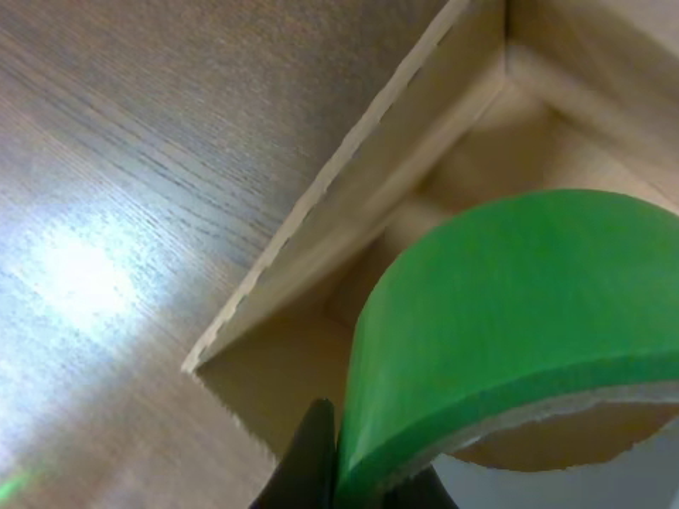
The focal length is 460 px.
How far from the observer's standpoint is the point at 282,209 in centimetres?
22.9

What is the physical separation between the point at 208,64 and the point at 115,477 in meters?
0.26

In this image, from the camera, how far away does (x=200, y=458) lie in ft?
0.88

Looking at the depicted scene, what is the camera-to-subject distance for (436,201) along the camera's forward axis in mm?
202

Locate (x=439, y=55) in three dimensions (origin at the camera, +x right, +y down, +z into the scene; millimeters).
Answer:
(23, -46, 104)

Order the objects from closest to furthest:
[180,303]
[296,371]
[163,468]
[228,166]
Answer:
1. [296,371]
2. [228,166]
3. [180,303]
4. [163,468]

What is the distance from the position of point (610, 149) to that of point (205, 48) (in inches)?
7.63

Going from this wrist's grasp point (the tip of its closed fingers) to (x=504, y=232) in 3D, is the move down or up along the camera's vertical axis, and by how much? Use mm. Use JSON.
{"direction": "up", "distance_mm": 38}

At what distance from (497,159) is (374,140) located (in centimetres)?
9.8

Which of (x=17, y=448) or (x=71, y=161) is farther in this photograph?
(x=17, y=448)

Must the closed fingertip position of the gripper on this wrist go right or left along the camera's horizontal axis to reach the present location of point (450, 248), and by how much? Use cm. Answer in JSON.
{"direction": "right", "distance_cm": 1.7}

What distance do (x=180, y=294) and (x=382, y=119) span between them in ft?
0.62

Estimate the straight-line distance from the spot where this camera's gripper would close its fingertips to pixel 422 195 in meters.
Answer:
0.13

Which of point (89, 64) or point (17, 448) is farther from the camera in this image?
point (17, 448)

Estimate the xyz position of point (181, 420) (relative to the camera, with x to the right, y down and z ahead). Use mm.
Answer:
(-91, 96, 269)

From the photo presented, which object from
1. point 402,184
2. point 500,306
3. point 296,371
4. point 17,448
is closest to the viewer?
point 500,306

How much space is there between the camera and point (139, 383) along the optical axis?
10.91 inches

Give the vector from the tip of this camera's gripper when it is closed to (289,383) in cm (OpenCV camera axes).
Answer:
(-2.0, 0.8, 5.8)

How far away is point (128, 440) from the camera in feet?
0.94

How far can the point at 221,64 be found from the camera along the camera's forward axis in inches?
9.11

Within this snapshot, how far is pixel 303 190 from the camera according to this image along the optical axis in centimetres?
22.4

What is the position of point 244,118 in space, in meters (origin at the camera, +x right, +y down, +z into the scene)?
(-0.047, -0.068, 0.230)

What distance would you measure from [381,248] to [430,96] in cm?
9.8

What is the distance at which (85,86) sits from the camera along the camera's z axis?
26.4cm

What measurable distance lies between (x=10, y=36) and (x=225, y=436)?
0.880 feet

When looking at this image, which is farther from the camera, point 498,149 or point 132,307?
point 132,307

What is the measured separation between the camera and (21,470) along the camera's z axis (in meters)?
0.33
